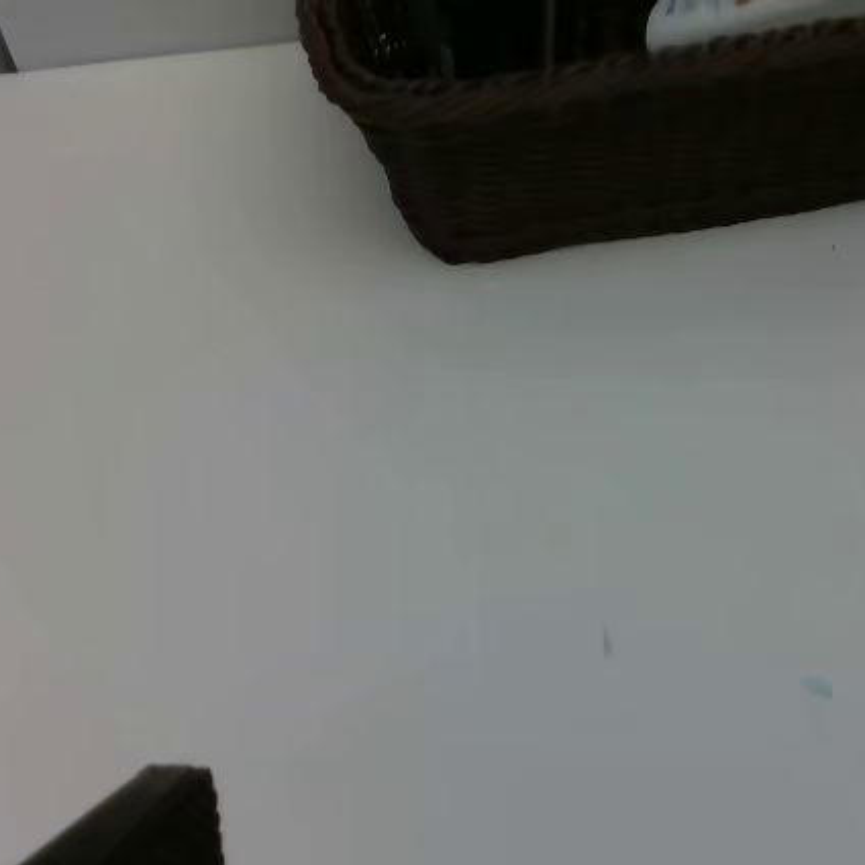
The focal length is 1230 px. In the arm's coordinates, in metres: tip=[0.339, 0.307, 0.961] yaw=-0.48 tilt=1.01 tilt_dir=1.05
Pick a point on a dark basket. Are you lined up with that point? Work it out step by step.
Dark basket: pixel (653, 143)
Spot straight below the gripper: below the picture
Error right in the picture ≈ 0.040 m
Error up in the picture ≈ 0.354 m
Picture right, in the arm's axes = (cos(yaw), sin(yaw)) = (cos(-0.48), sin(-0.48)) = (0.887, -0.462)
Picture up, in the arm's axes = (-sin(yaw), cos(yaw)) = (0.462, 0.887)
Move = error right * picture right + error up * picture up = 0.040 * (0.887, -0.462) + 0.354 * (0.462, 0.887) = (0.199, 0.296) m
New position = tip + move = (0.339, 0.307) + (0.199, 0.296) = (0.538, 0.603) m
Distance to move = sqrt(0.199^2 + 0.296^2) = 0.357 m
Lined up (within 0.02 m)? 0.357 >= 0.02, so no
